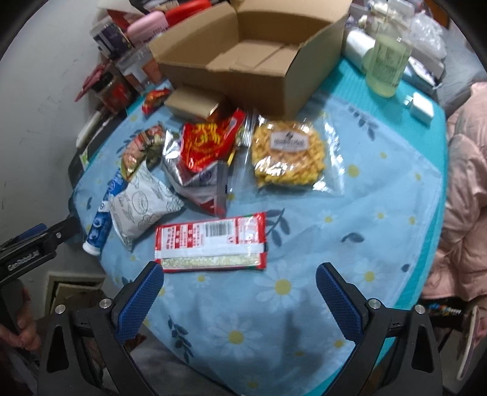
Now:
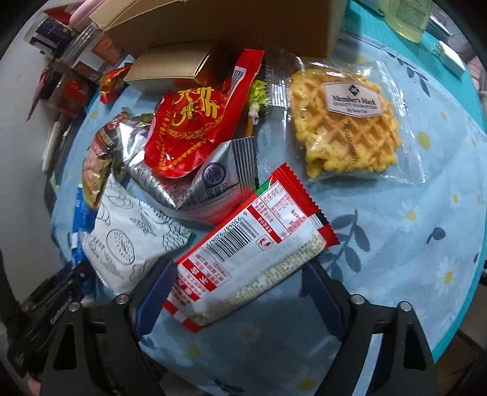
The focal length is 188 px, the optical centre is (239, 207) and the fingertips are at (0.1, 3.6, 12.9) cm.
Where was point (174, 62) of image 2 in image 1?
[198, 103]
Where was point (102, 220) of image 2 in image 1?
[133, 185]
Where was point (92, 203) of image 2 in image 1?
[126, 176]
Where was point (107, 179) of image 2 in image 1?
[140, 164]
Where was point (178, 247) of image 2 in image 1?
[174, 211]
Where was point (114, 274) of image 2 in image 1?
[129, 219]
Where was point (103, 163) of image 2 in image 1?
[140, 154]
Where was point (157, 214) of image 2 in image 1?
[167, 190]
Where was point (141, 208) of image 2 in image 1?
[158, 185]
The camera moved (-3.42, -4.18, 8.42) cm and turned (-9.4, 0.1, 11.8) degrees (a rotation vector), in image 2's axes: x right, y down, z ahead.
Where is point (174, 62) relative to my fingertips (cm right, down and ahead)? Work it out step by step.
In image 1: (198, 103)
Lens distortion: too large to triangulate
Estimated depth ~ 11.4 cm
Right of the camera ~ -5.4 cm
Down from the camera ~ -12.0 cm
From the fingertips = (right, down, depth) - fingertips = (-5.4, -12.0, 11.4) - (0.1, 3.6, 12.9) = (-5.5, -15.6, -1.5) cm
Between the fingers? no
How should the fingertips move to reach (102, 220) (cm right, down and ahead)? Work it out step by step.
In image 1: (133, 185)
Lens distortion: large, but it has little effect on this depth
Corrected for the turn = (133, 185) rotated by (9.4, -0.1, -11.8) degrees = (125, 176)
Parallax in y = 176 - 220 = -44 px
Pixels from centre = 176 - 207 = -31 px
Depth = (focal length * move down - pixels from centre * move ahead) / parallax = (188 * (-4.18) - (-31) * 8.42) / (-44) = (-785.84 - (-261.02)) / (-44) = -524.82 / (-44) = 11.9 cm
Right of the camera ~ -10.8 cm
Down from the camera ~ 1.0 cm
From the fingertips = (right, down, depth) - fingertips = (-10.8, 1.0, 11.9) - (0.1, 3.6, 12.9) = (-10.9, -2.6, -1.0) cm
Between the fingers? no
